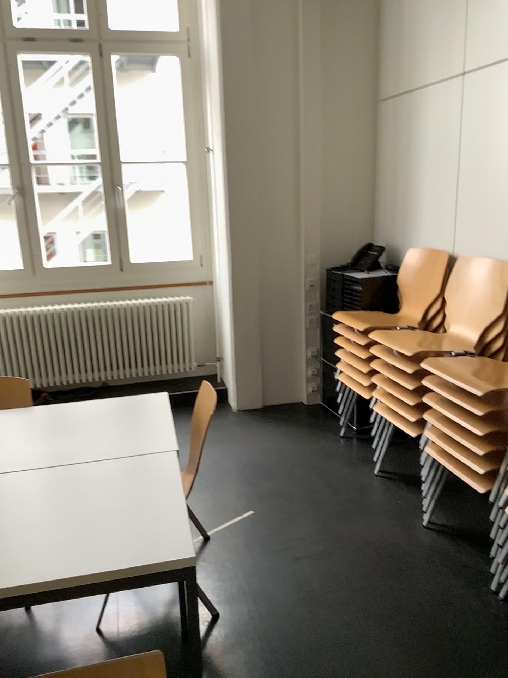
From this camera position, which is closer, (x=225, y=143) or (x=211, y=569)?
(x=211, y=569)

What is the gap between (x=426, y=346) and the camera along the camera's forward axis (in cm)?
276

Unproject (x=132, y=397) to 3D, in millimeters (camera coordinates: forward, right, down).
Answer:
(2414, -517, 282)

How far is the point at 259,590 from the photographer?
231 centimetres

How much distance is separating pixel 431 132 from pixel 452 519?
2.16m

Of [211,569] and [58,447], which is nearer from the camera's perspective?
[58,447]

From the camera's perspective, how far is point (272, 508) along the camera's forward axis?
290cm

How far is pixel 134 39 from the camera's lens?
3.99m

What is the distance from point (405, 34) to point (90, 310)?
2.84 meters

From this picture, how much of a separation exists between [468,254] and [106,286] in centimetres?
263

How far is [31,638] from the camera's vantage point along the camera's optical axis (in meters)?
2.10

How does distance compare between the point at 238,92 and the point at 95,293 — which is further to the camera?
the point at 95,293

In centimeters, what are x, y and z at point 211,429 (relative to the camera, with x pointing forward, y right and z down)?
(391, -29, 68)

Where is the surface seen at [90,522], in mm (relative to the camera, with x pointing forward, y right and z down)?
(1551, -449, 524)

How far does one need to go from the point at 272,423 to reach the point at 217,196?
1711 millimetres

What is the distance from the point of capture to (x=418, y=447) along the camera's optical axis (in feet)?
11.1

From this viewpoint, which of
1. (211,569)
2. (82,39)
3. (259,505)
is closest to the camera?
(211,569)

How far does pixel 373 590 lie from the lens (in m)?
2.29

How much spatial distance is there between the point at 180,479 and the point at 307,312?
248 centimetres

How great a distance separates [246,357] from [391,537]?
181cm

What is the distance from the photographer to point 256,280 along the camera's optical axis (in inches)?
158

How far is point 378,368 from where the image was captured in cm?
311

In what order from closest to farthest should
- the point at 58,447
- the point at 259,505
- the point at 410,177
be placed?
the point at 58,447 → the point at 259,505 → the point at 410,177
